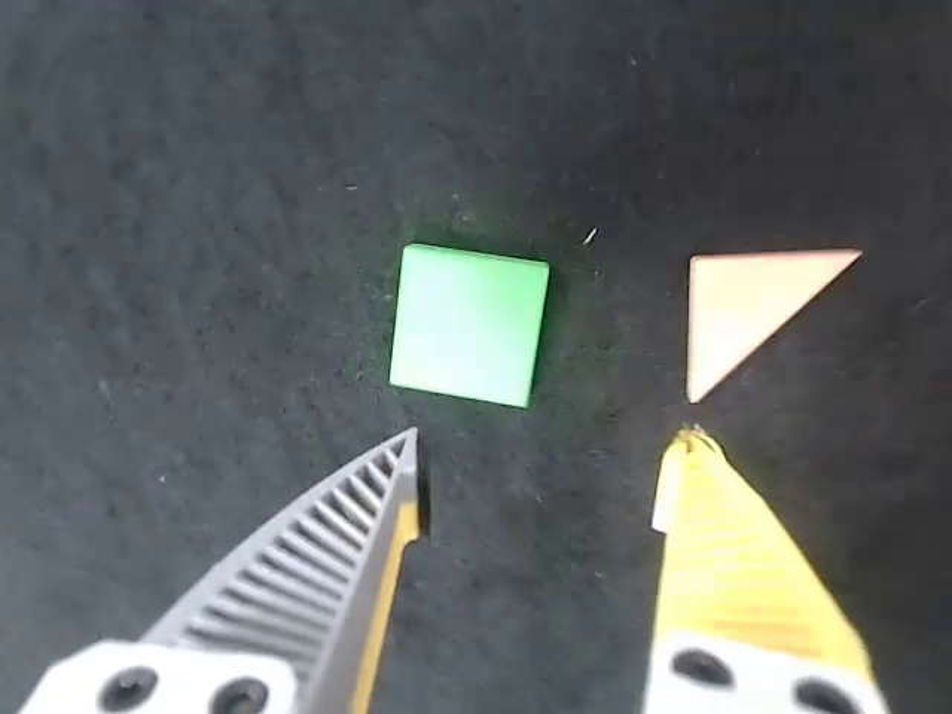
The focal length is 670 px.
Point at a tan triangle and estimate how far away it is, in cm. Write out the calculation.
Pixel: (750, 310)
Endpoints: (710, 254), (778, 329)
Size in the image = sqrt((778 - 710)^2 + (329 - 254)^2) = 101 px
Actual size: about 2.4 cm
Distance from the camera = focal length * actual size / size in the image = 670 * 2.4 / 101 = 15.9 cm
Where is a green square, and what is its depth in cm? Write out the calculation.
Pixel: (469, 326)
Endpoints: (395, 313), (539, 336)
Size in the image = sqrt((539 - 395)^2 + (336 - 313)^2) = 146 px
Actual size: about 3.6 cm
Distance from the camera = focal length * actual size / size in the image = 670 * 3.6 / 146 = 16.5 cm
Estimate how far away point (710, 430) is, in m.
0.169
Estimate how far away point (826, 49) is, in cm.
14.9
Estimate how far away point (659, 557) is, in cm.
17.9
